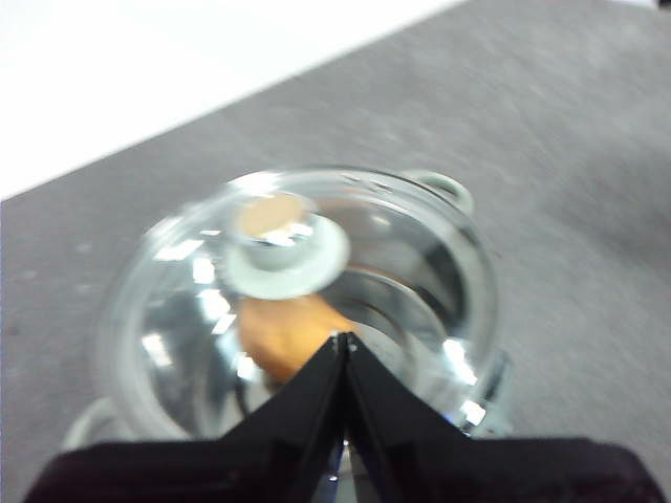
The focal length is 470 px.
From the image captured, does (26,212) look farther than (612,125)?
Yes

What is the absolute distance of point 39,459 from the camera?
0.381m

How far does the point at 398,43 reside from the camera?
33.34 inches

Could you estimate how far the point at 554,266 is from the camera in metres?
0.447

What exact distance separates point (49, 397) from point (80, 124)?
1.368 ft

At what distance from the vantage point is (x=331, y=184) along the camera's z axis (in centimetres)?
36.0

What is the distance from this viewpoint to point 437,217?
0.327 metres

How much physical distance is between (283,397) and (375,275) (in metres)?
0.303

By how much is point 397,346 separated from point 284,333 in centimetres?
14.8

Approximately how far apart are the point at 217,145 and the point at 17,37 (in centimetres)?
26.6

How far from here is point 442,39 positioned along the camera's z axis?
0.833 m

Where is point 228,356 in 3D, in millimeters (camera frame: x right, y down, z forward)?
(-91, 83, 376)

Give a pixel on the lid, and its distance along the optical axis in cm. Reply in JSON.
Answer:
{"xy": [304, 284], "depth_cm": 25.0}

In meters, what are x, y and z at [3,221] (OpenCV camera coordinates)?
(-0.452, -0.041, 0.636)

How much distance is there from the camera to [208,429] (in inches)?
11.95

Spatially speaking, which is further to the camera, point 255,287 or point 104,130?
point 104,130

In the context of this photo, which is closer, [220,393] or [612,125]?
[220,393]

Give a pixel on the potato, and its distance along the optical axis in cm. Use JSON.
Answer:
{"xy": [288, 334], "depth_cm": 26.6}

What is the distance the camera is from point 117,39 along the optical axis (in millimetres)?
646
